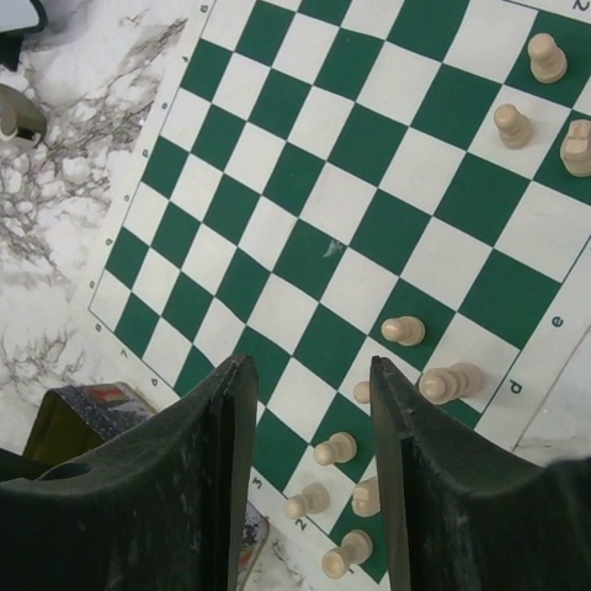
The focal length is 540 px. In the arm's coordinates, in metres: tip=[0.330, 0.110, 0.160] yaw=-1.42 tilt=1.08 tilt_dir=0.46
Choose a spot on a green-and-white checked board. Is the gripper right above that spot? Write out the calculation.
Green-and-white checked board: at (329, 206)
Where the gripper would land: (458, 365)
Error right in the image ≈ -0.074 m
Error up in the image ≈ 0.093 m
Image right, in the arm's axes = (cos(yaw), sin(yaw)) = (cos(-1.42), sin(-1.42)) = (0.150, -0.989)
Image up, in the arm's axes = (-sin(yaw), cos(yaw)) = (0.989, 0.150)
Move = error right · image right + error up · image up = -0.074 · (0.150, -0.989) + 0.093 · (0.989, 0.150) = (0.081, 0.087) m
New position = tip + move = (0.330, 0.110) + (0.081, 0.087) = (0.411, 0.197) m
Length of the move = √(0.081² + 0.087²) = 0.119 m
Lined up (within 0.02 m)? 0.119 ≥ 0.02, so no
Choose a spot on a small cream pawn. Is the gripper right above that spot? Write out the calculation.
Small cream pawn: at (547, 54)
Where the gripper would land: (458, 365)
Error right in the image ≈ 0.053 m
Error up in the image ≈ 0.137 m
Image right, in the arm's axes = (cos(yaw), sin(yaw)) = (cos(-1.42), sin(-1.42)) = (0.150, -0.989)
Image up, in the arm's axes = (-sin(yaw), cos(yaw)) = (0.989, 0.150)
Move = error right · image right + error up · image up = 0.053 · (0.150, -0.989) + 0.137 · (0.989, 0.150) = (0.143, -0.032) m
New position = tip + move = (0.330, 0.110) + (0.143, -0.032) = (0.473, 0.078) m
Length of the move = √(0.143² + (-0.032)²) = 0.147 m
Lined up (within 0.02 m)? 0.147 ≥ 0.02, so no
